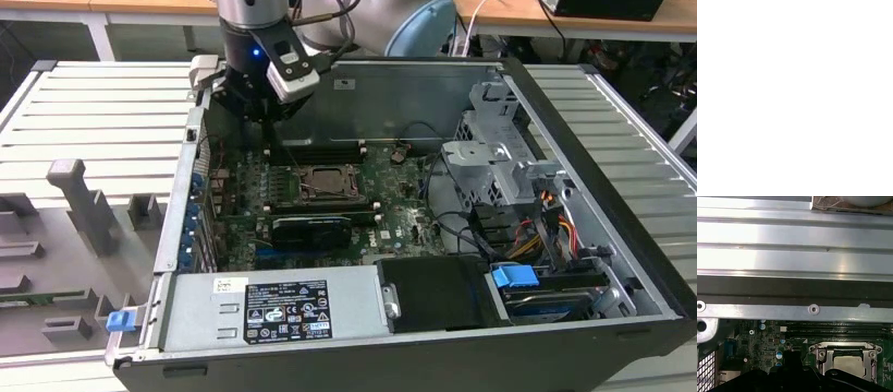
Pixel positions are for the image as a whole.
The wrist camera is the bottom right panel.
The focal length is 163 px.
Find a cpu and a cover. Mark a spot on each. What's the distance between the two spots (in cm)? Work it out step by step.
Cpu: pixel (849, 364), depth ~ 21.3 cm
Cover: pixel (824, 353), depth ~ 21.4 cm
Gap in the image plane ~ 3.7 cm
Depth gap = 21.4 - 21.3 = 0.1 cm
Distance = sqrt(gap in the image plane**2 + depth gap**2) = sqrt(3.7**2 + 0.1**2) = 3.7 cm
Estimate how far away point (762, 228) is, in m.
0.25
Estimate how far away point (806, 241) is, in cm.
25.0
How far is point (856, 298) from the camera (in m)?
0.07
